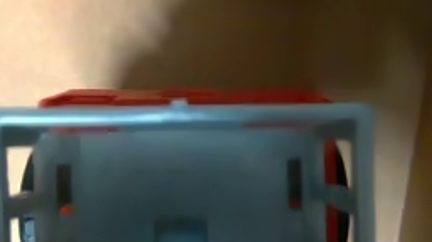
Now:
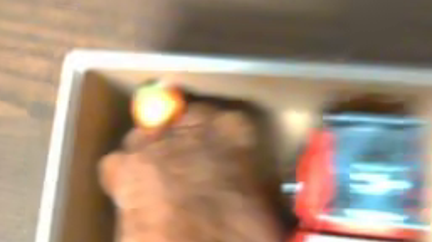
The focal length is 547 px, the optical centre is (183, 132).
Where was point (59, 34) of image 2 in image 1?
out of view
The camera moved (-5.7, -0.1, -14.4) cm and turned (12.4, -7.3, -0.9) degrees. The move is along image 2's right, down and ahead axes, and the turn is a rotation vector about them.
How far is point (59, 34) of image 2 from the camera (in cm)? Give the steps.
Match in image 1: out of view, so can't triangulate
Depth by eye ≈ 34.2 cm
